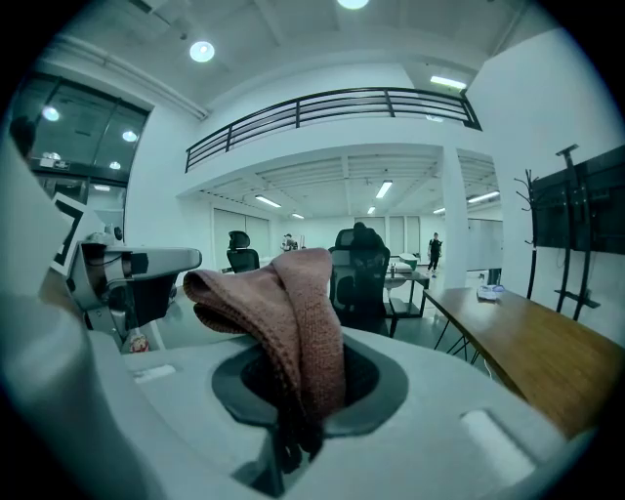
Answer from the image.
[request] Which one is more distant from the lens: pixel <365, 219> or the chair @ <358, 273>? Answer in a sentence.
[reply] Pixel <365, 219> is more distant.
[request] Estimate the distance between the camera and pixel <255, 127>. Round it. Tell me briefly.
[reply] 2.1 m.
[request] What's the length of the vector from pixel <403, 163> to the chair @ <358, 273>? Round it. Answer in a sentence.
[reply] That's roughly 2.7 m.
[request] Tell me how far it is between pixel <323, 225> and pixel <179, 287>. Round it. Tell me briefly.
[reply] About 4.7 m apart.
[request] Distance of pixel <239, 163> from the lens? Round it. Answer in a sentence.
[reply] It's about 2.1 m away.
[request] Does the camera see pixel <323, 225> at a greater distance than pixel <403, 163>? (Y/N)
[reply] Y
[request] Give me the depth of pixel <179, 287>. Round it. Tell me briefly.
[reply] 2.6 m or so.
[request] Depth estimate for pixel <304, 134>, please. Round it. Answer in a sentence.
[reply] I'd estimate 1.8 m.
